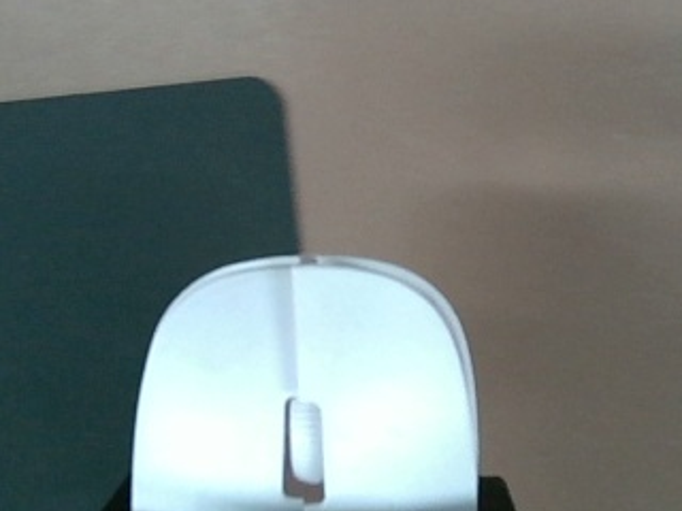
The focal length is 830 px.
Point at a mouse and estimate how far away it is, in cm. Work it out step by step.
Pixel: (303, 443)
Edges: (131, 493), (476, 493)
Apparent size = 476 - 131 = 345 px
Actual size ~ 5.7 cm
Distance from the camera = focal length * actual size / apparent size = 830 * 5.7 / 345 = 13.7 cm
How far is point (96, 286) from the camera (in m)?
0.28
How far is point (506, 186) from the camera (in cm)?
26.1
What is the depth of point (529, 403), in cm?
27.7
